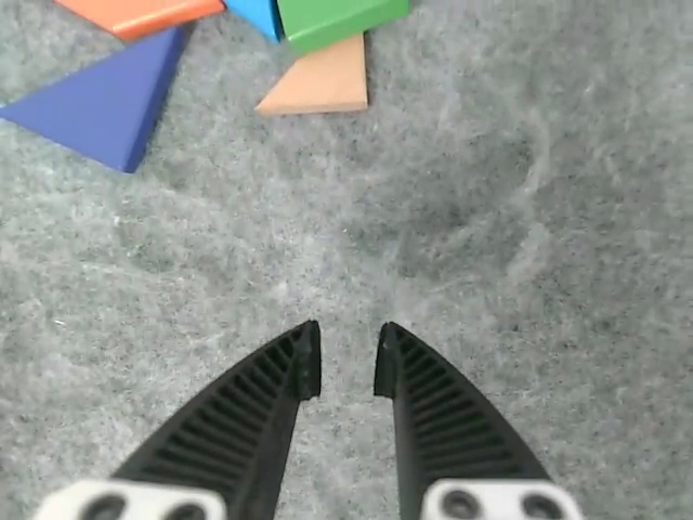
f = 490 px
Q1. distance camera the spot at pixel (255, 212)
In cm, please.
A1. 16.5

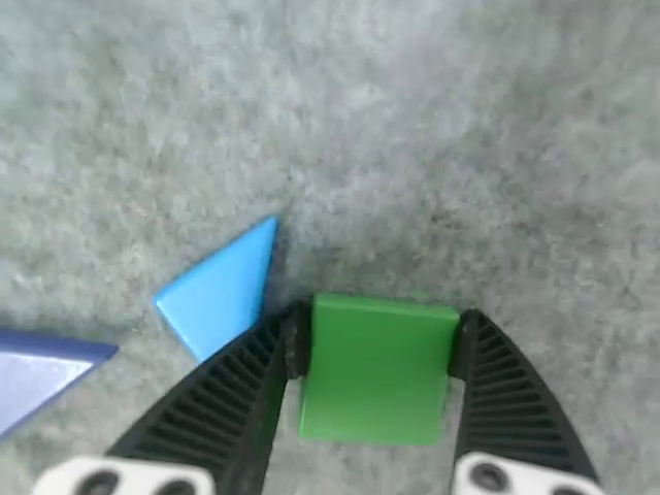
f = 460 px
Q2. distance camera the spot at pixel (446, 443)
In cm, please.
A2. 12.6

